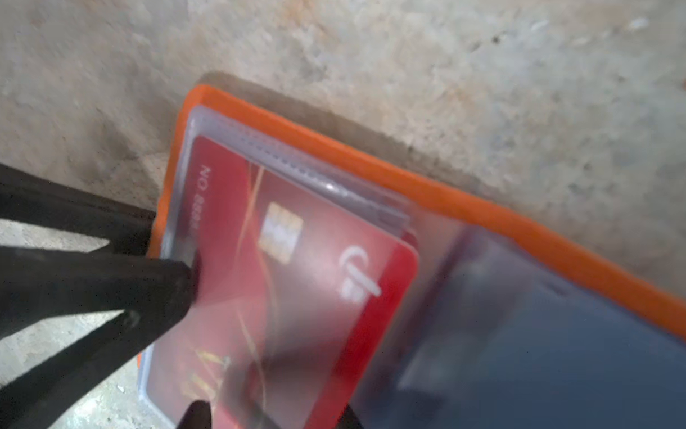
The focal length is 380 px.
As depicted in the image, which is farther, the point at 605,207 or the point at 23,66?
the point at 23,66

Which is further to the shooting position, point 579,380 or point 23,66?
point 23,66

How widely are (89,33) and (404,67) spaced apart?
0.287ft

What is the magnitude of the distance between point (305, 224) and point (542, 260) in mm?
45

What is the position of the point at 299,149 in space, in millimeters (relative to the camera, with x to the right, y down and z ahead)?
(-10, -13, 80)

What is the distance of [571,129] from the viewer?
0.252 ft

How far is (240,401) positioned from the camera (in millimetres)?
93

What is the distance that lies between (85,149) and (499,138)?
0.114 m

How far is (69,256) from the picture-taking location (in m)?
0.066

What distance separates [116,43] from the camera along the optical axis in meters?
0.094

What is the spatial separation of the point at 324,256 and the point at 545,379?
45 millimetres

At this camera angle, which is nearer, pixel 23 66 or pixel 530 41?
pixel 530 41

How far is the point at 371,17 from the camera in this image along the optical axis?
0.078m

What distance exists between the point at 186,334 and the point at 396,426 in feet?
0.178

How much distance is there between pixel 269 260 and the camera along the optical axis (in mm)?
81

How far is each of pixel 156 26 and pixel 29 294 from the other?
68mm

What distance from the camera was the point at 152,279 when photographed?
79mm

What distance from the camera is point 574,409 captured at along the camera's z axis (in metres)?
0.080

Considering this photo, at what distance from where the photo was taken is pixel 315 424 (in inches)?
3.42

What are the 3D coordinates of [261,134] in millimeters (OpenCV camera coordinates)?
(-18, -16, 79)

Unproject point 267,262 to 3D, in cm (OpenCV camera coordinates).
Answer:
(-1.7, 1.0, 8.1)
